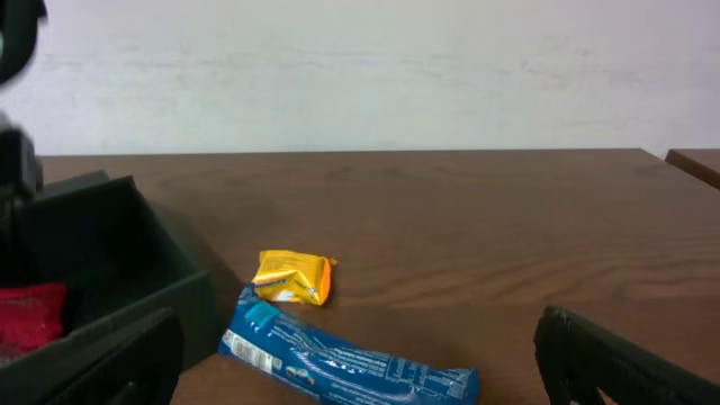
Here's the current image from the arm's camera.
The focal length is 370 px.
Does the yellow packet at (290, 280) come in narrower than 7 centimetres? True or false?

True.

With respect to the yellow packet at (290, 280), does the blue packet at (339, 372) appear down or up in the frame?

down

